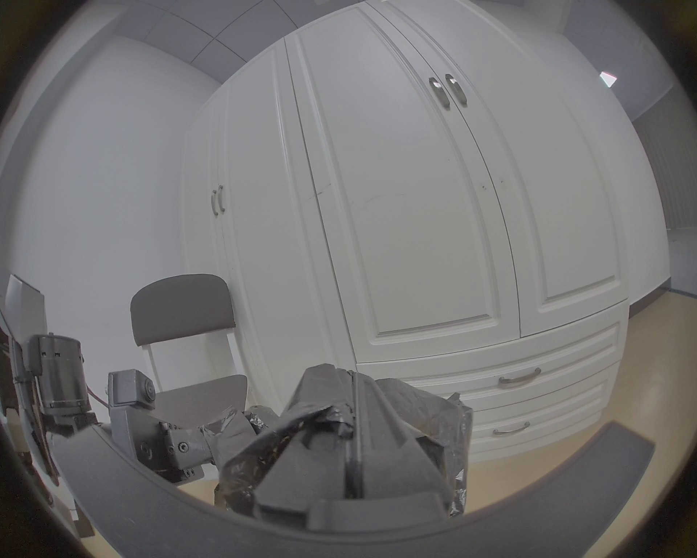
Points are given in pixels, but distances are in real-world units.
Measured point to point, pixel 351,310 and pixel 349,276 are 3 in apart.
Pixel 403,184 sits 15 in from the camera.
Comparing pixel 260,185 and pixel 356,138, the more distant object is pixel 260,185.
